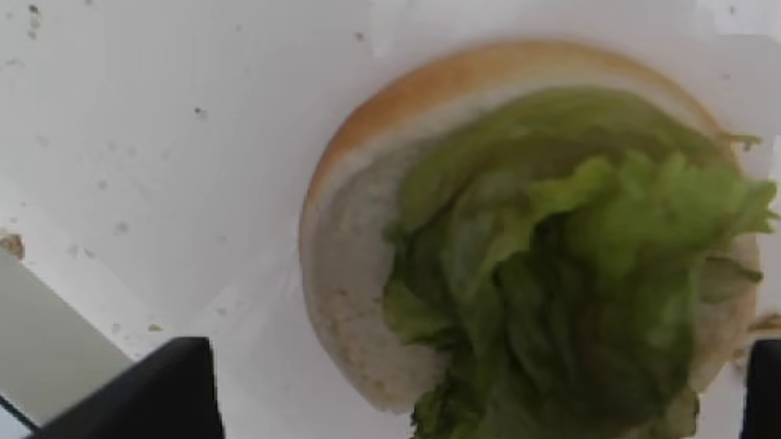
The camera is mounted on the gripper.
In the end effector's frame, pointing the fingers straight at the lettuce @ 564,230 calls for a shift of 1.2 centimetres right and 2.6 centimetres up.
